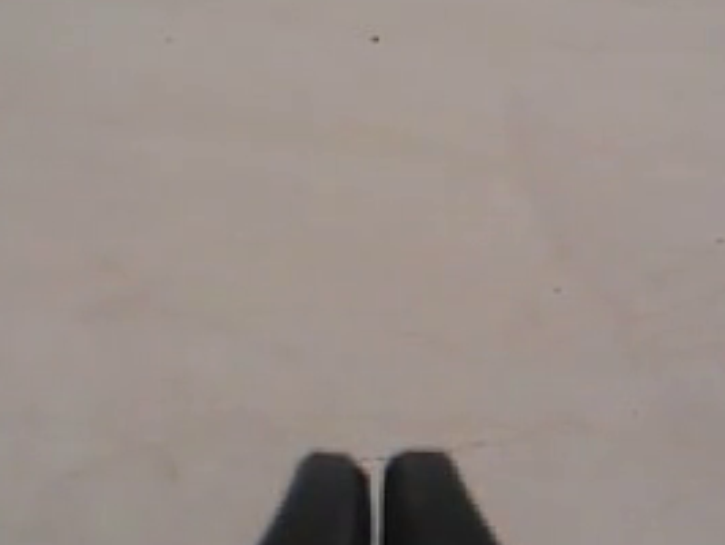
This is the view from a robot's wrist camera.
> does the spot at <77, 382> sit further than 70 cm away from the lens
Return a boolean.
false
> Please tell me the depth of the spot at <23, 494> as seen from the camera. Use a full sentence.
The spot at <23, 494> has a depth from the camera of 33.4 cm.
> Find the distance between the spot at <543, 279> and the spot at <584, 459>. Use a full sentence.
The Euclidean distance from the spot at <543, 279> to the spot at <584, 459> measures 7.7 cm.
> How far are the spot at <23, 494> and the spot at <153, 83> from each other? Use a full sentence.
The distance from the spot at <23, 494> to the spot at <153, 83> is 19.6 cm.
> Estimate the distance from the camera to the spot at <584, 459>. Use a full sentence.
Seen from the camera, the spot at <584, 459> lies at a depth of 37.0 cm.
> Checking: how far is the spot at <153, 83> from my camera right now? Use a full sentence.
The spot at <153, 83> sits 48.6 cm from the camera.
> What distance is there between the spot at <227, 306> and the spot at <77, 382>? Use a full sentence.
The 3D distance between the spot at <227, 306> and the spot at <77, 382> comes to 5.3 cm.
